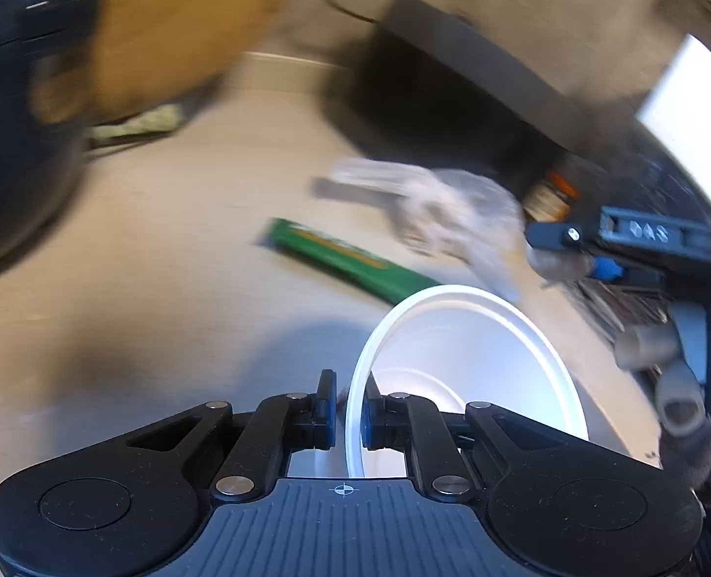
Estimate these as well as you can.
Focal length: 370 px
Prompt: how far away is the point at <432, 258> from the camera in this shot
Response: 37.4cm

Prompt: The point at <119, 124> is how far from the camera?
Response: 26.8cm

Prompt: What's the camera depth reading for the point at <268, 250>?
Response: 27.3cm

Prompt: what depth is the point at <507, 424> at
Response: 8.5cm

